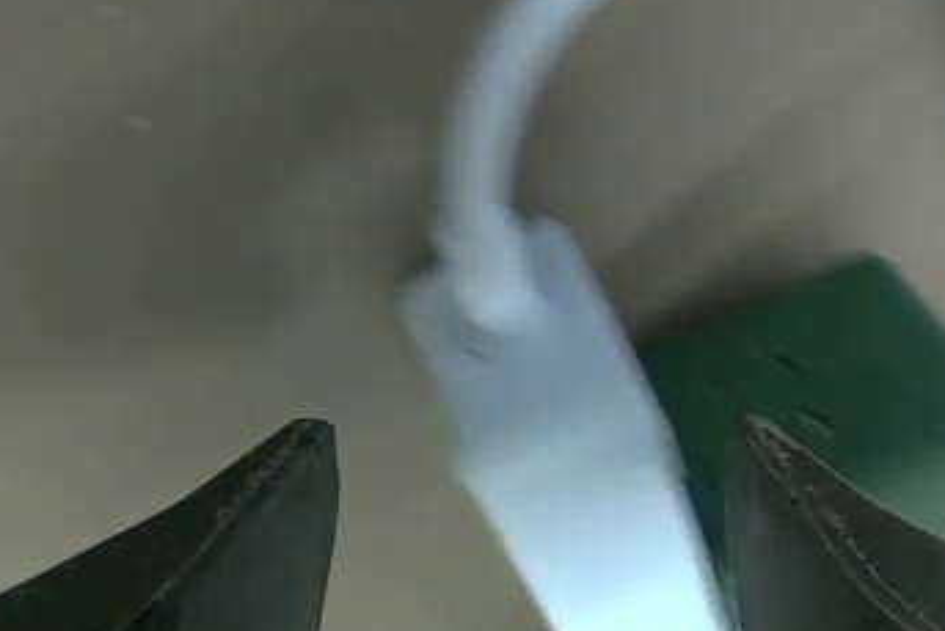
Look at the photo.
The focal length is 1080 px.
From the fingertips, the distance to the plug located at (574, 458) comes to 15 mm.
